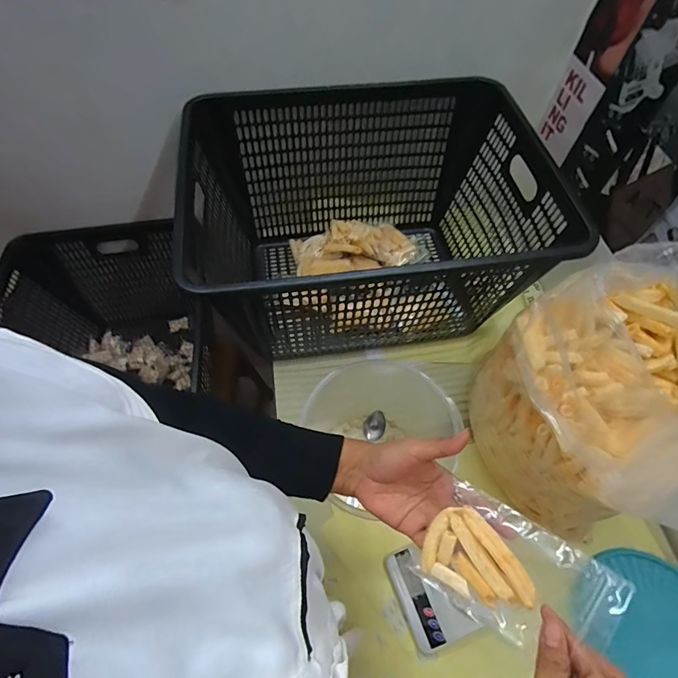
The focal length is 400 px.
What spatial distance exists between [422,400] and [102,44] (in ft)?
2.550

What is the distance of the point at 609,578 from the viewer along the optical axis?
0.987ft

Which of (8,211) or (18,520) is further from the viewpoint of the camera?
(8,211)

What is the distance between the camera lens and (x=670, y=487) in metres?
0.409

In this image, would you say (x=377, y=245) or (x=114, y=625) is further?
(x=377, y=245)

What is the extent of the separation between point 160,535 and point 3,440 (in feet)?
0.293

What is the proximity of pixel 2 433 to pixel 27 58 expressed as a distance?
70.0 cm

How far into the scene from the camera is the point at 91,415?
21.6cm

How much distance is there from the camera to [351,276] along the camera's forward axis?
0.496 metres

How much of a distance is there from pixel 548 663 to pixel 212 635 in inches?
9.59

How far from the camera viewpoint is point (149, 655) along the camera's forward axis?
0.592ft

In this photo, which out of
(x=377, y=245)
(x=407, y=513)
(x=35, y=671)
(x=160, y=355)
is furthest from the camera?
(x=160, y=355)

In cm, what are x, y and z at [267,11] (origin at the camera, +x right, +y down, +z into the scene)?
(-12.5, -57.4, 69.3)

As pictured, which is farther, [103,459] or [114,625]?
[103,459]

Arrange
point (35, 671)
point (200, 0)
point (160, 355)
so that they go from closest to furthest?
point (35, 671) < point (200, 0) < point (160, 355)

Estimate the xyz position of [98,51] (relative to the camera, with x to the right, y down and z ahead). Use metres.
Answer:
(-0.390, -0.467, 0.642)

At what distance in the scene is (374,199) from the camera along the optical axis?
901 millimetres

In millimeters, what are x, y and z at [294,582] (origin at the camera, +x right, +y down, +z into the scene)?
(-31, 172, 280)

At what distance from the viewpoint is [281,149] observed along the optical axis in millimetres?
786

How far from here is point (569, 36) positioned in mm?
695

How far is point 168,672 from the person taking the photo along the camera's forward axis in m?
0.185

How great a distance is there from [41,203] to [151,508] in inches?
35.21

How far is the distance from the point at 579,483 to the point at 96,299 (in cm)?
113.4
